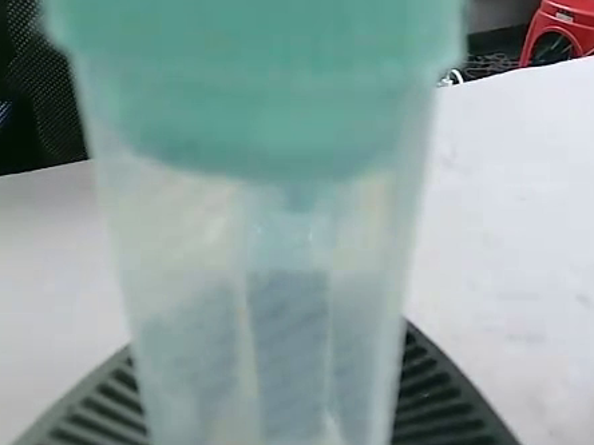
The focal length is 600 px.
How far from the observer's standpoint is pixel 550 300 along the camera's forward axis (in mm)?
292

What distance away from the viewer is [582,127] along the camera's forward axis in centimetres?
40.8

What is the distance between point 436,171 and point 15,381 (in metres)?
0.27

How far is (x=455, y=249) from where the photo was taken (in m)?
0.33

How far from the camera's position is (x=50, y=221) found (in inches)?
16.01

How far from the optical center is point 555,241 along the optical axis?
32.4 centimetres

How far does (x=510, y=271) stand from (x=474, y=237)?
31 mm

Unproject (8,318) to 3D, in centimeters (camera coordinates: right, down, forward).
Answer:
(-16.0, 5.3, 33.3)

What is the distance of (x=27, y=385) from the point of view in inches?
11.49

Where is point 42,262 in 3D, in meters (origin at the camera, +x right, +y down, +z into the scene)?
(-0.158, 0.025, 0.370)

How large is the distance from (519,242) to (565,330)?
0.06 metres

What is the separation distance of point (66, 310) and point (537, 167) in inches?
11.45

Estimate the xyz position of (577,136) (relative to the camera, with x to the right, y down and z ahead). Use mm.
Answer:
(182, -56, 400)

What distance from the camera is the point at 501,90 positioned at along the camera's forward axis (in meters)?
0.46

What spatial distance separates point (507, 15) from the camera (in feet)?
7.18

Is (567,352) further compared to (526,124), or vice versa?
(526,124)

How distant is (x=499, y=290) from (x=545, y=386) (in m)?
0.06

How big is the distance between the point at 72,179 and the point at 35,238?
0.07 m

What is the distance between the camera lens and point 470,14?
2.17 metres
